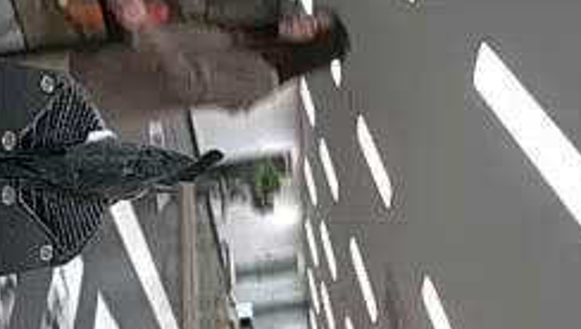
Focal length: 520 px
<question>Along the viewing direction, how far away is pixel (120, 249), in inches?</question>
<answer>Maybe 173.7 in.</answer>
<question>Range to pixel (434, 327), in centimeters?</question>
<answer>It's 488.1 cm away.</answer>
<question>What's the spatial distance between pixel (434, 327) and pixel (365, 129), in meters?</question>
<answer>Straight line: 2.546 m.</answer>
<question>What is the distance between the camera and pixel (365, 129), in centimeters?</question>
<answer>About 645.3 cm.</answer>
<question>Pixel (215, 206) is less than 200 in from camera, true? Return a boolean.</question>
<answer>False</answer>
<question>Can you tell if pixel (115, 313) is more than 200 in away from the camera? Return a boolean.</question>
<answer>False</answer>
